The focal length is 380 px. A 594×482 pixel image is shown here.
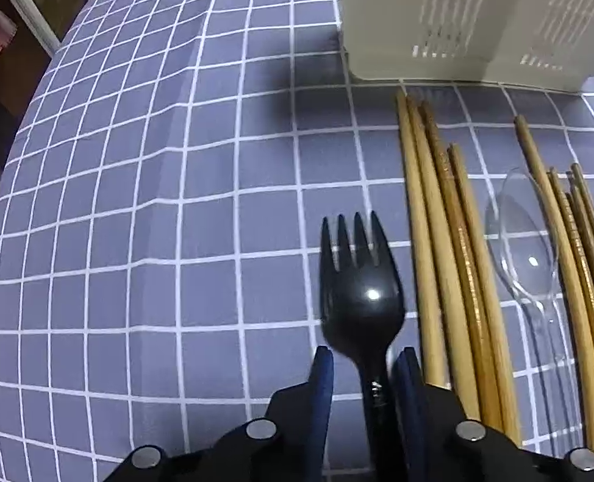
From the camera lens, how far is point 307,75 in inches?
6.92

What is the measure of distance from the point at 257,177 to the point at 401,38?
86 mm

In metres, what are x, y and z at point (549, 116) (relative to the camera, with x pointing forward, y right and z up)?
(0.150, 0.123, 0.066)

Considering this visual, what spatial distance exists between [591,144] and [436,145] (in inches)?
3.45

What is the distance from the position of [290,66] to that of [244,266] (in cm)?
10.7

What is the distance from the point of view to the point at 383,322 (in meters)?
0.120

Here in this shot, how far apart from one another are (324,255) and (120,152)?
0.122m

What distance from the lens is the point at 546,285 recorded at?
4.87 inches

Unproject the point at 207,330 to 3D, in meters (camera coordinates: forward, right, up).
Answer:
(0.138, -0.035, -0.033)

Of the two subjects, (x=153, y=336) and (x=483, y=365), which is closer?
(x=483, y=365)

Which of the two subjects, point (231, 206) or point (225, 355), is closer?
point (225, 355)

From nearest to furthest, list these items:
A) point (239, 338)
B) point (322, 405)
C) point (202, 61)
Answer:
point (322, 405)
point (239, 338)
point (202, 61)

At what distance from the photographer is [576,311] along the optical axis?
0.378 feet

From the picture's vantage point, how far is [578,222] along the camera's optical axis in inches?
5.12

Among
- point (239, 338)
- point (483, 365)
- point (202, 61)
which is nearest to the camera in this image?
point (483, 365)

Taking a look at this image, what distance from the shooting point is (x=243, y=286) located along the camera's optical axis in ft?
0.467

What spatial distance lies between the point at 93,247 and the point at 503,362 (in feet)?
0.596

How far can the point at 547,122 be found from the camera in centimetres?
14.9

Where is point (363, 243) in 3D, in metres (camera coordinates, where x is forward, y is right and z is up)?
(0.136, 0.024, -0.001)

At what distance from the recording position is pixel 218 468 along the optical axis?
66mm

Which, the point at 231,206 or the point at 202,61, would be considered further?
the point at 202,61

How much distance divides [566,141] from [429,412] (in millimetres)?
150

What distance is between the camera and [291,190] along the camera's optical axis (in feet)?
0.504
